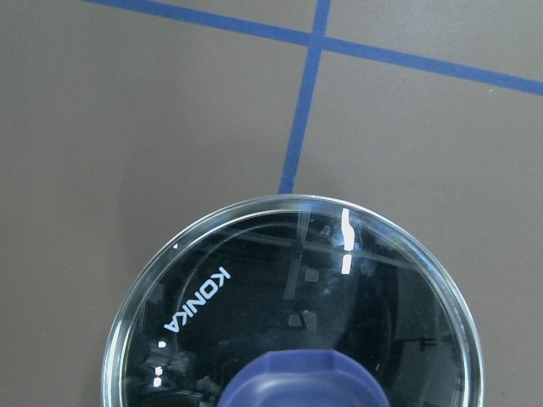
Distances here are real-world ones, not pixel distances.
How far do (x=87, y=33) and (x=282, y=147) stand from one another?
16.3 cm

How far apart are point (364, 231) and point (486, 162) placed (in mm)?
139

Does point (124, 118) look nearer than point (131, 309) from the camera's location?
No

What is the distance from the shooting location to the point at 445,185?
286 millimetres

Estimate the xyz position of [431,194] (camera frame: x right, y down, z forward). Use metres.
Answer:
(0.116, -0.008, 0.285)

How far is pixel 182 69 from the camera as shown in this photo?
28.5 cm

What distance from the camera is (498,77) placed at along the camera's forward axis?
0.951 feet

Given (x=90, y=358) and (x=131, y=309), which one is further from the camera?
(x=90, y=358)

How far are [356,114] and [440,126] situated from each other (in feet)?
0.204

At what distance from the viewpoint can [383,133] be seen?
0.939 ft

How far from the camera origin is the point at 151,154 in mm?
282

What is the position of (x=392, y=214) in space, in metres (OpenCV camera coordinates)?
(0.087, 0.006, 0.284)

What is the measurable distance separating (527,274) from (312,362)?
0.210 metres

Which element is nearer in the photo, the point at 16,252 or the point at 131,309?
the point at 131,309

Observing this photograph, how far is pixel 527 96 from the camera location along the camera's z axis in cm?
29.0

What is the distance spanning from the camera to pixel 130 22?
0.285 m

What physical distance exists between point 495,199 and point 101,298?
0.291 metres

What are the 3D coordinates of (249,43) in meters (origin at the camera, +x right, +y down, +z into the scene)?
(-0.016, -0.118, 0.287)

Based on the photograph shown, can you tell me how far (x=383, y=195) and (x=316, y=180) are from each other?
1.96 inches

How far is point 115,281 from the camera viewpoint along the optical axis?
27.7 centimetres

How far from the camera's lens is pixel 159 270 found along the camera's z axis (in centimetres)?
20.3
